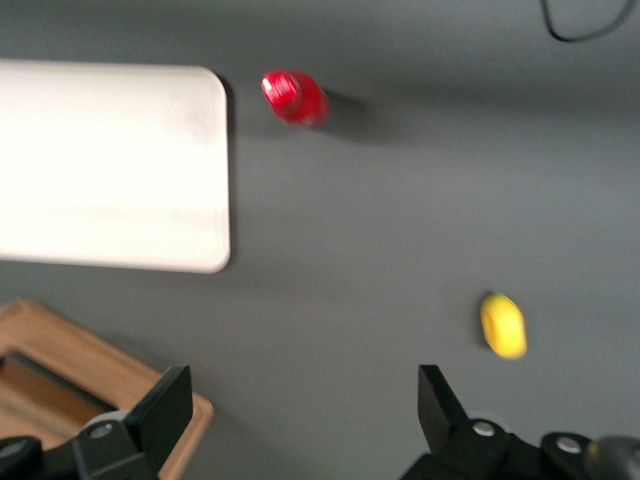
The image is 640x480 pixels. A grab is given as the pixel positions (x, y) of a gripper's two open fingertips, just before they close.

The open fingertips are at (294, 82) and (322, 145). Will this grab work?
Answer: No

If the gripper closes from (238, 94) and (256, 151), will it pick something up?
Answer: No

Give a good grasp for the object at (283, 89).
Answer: [[274, 126], [313, 72]]

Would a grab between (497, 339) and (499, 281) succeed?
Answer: No

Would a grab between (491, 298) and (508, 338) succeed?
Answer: No

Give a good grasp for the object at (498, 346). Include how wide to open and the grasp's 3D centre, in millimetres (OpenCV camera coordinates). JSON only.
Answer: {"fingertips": [[468, 318], [533, 330]], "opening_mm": 88, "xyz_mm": [237, 112, 515]}

